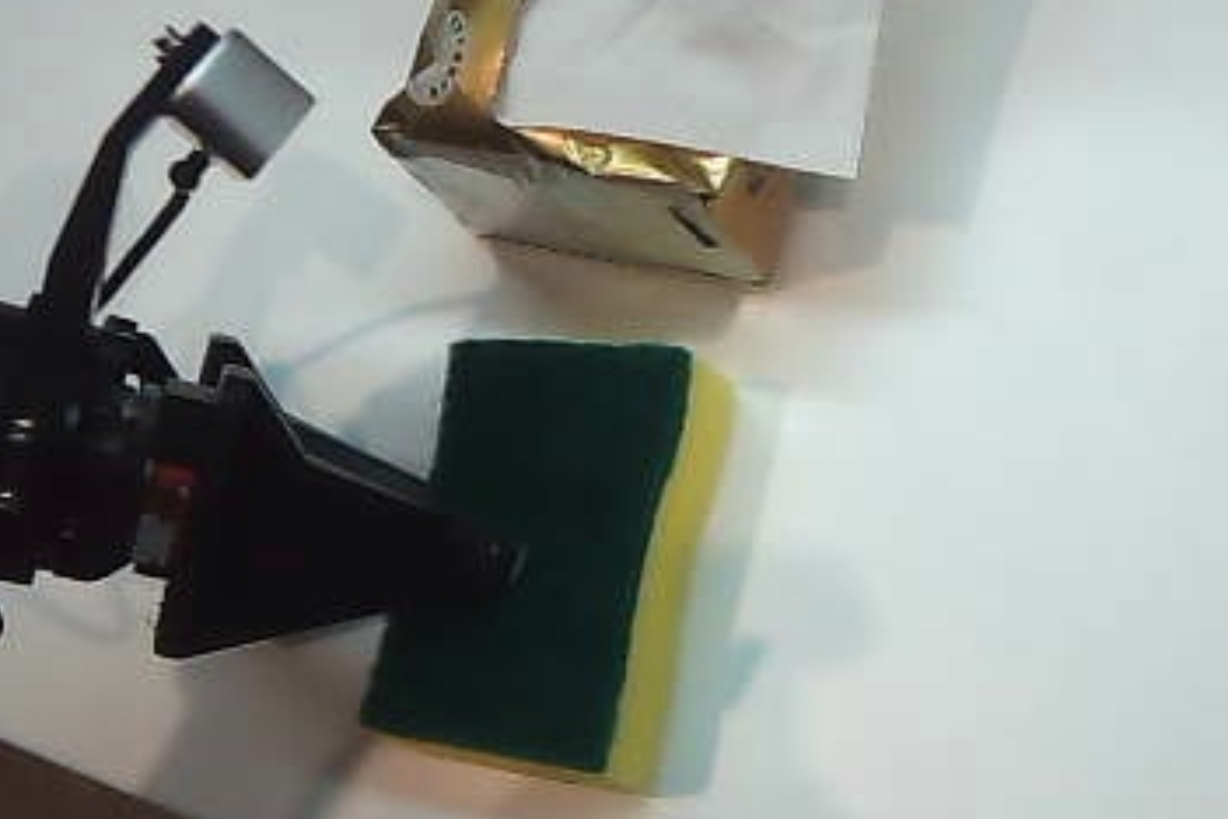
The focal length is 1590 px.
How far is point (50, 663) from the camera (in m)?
0.48
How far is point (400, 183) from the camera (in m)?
0.47
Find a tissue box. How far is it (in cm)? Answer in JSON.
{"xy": [561, 190], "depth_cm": 39.0}
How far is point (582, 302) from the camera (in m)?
0.43
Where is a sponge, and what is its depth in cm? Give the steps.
Position in the image: (582, 453)
Edges: (506, 763), (594, 346)
Size in pixels = sqrt((594 - 506)^2 + (763 - 346)^2) = 426 px
True size: about 10.3 cm
Distance = focal length * true size / size in pixels = 1590 * 10.3 / 426 = 38.4 cm
